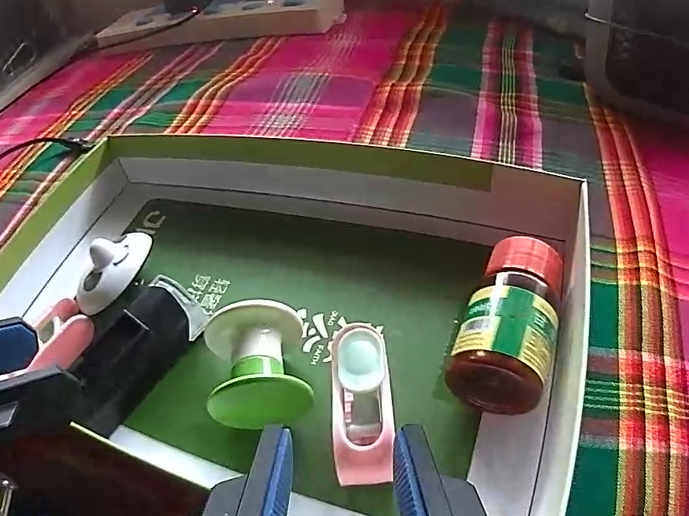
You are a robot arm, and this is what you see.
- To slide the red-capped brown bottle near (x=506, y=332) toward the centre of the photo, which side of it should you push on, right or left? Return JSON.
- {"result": "right"}
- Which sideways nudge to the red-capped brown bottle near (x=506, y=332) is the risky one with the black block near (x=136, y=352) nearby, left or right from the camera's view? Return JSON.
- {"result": "left"}
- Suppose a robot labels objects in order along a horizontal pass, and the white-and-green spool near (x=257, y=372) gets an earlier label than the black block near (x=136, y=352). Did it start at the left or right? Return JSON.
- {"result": "right"}
